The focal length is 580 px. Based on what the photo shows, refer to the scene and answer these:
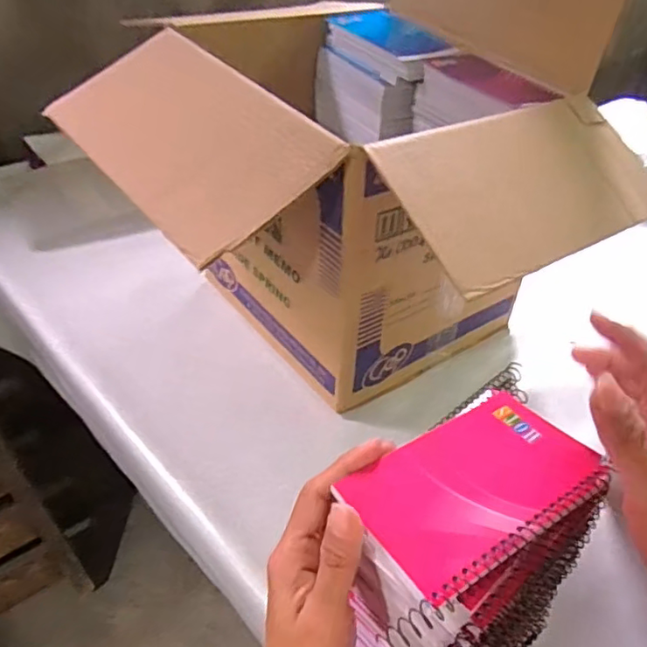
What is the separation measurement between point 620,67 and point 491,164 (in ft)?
6.66

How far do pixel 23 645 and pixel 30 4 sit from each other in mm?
1150

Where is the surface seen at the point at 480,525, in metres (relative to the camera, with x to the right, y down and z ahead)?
(0.079, 0.101, 0.270)

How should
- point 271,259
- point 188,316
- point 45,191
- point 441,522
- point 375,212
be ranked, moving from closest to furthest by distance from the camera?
point 441,522 < point 375,212 < point 271,259 < point 188,316 < point 45,191

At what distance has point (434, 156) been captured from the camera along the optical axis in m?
0.46

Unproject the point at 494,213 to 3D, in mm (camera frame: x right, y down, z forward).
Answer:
(137, -83, 455)

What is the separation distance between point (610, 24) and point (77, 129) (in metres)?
0.49

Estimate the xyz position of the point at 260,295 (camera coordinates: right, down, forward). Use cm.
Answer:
(-6.4, -2.5, 66.5)

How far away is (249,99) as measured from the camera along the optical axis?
0.49m

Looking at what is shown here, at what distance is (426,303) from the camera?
594mm

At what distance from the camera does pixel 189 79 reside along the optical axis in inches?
20.73

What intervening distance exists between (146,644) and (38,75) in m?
1.05

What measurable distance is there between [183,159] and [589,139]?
35.7 centimetres

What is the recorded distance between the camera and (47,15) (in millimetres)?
1048

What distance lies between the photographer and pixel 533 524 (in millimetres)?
271

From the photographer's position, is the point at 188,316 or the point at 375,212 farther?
the point at 188,316

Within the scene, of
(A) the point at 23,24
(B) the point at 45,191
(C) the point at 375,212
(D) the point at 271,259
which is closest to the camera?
(C) the point at 375,212

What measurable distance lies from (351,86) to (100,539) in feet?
3.69

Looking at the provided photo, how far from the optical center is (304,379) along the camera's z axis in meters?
0.65

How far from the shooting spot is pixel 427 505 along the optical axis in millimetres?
277

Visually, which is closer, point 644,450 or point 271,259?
point 644,450

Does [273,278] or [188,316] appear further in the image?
[188,316]

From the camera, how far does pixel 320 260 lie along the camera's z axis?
53.8 cm
